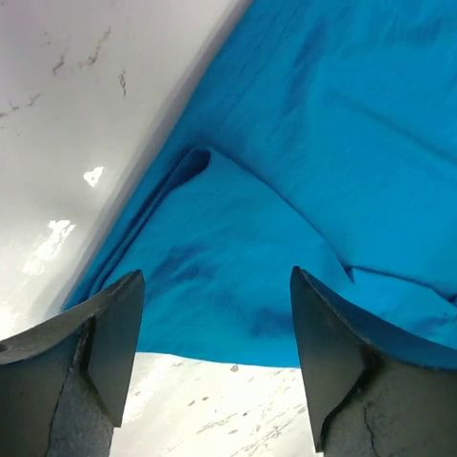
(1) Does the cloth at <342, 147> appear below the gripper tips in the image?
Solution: no
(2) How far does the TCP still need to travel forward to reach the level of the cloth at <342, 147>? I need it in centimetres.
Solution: 8.0 centimetres
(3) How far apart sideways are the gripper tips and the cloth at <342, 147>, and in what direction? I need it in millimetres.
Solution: right: 68 millimetres
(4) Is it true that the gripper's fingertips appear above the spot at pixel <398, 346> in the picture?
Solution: yes
